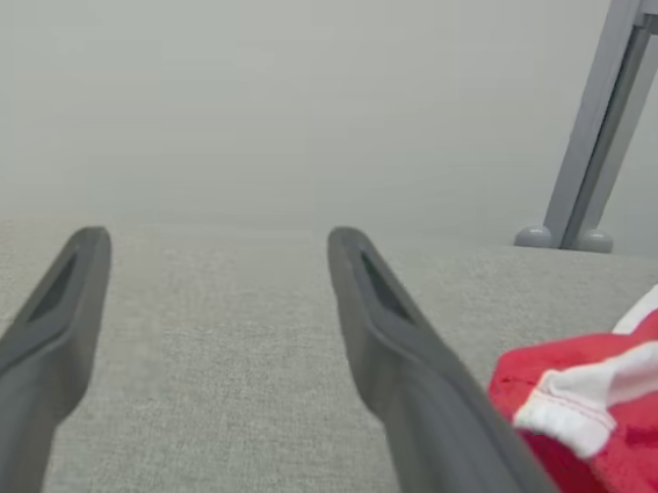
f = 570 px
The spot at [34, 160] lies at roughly 0.67 metres from the camera.
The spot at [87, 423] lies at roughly 0.24 metres from the camera.
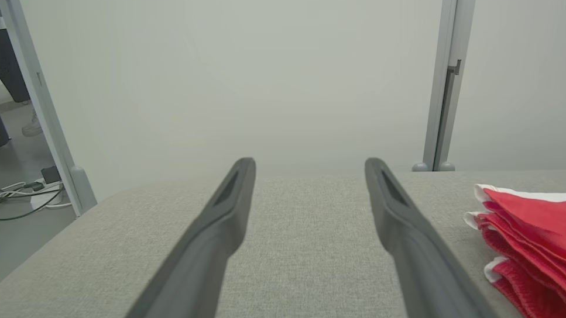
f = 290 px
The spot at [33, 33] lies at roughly 0.73 metres from the camera.
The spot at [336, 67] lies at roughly 0.65 metres from the camera.
